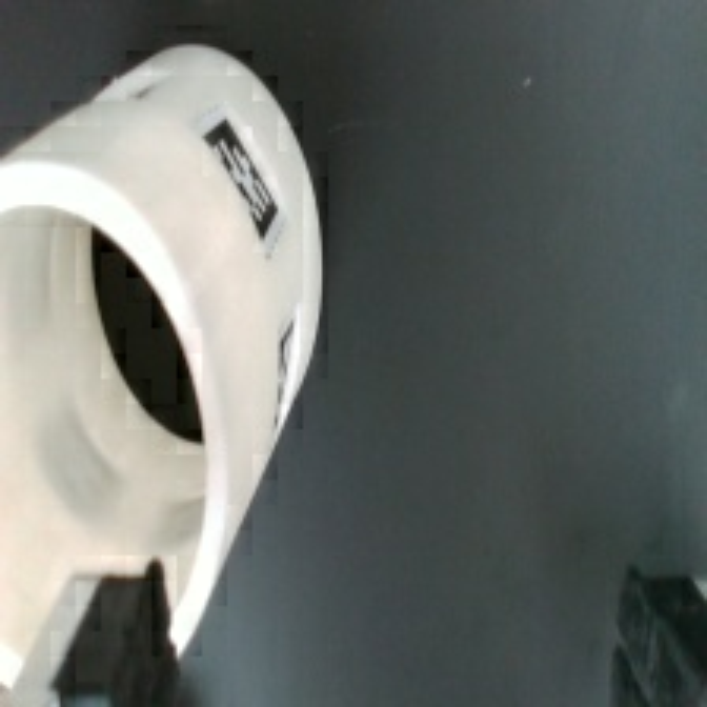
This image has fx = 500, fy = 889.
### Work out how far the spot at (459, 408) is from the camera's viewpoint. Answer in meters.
0.202 meters.

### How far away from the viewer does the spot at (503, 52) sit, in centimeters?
18.1 centimeters.

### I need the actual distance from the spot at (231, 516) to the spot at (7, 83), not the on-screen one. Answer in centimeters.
14.3 centimeters.

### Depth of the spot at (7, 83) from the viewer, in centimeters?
17.6 centimeters.

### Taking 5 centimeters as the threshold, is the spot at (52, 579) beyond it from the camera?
Yes.

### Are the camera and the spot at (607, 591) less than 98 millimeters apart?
No.

